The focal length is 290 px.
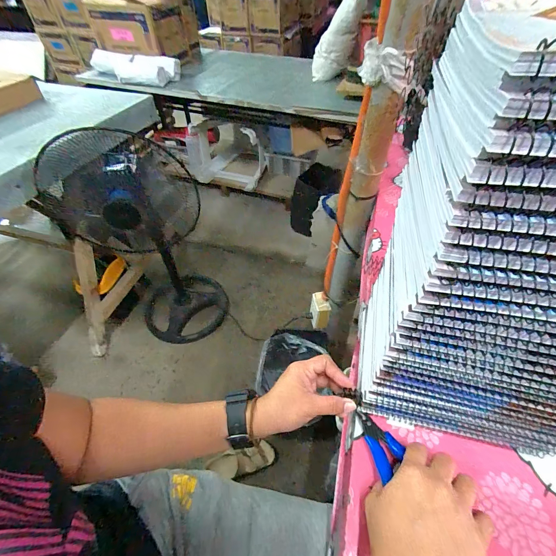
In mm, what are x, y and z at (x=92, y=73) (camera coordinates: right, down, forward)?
(-1113, -1226, 1709)

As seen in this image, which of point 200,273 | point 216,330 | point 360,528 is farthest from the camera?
point 200,273

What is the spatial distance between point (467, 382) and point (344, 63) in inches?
74.13

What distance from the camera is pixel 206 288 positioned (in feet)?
4.992

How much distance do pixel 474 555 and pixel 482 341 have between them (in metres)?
0.159

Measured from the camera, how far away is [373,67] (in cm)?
46.6

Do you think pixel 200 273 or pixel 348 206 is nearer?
pixel 348 206

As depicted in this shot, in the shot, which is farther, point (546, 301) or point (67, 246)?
point (67, 246)

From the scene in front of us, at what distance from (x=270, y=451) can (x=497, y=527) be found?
2.823 ft

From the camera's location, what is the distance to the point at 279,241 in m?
1.851

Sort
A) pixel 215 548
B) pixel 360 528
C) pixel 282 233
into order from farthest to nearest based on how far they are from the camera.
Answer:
pixel 282 233
pixel 215 548
pixel 360 528

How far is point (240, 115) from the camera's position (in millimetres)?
1707

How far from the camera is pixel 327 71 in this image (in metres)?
1.641

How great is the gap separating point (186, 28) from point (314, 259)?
1945 millimetres

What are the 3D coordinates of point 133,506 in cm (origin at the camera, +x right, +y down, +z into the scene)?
(-17.3, 27.4, 34.2)

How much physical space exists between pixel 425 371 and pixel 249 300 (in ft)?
4.188

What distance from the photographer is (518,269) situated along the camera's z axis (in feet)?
0.485

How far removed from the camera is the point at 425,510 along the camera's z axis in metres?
0.225

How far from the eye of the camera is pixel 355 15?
4.616ft

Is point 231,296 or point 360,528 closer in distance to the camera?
point 360,528

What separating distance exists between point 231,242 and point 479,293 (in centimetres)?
179.5

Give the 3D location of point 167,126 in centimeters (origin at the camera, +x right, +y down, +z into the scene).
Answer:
(-76.0, -104.8, 196.9)

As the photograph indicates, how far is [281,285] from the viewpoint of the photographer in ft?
5.068
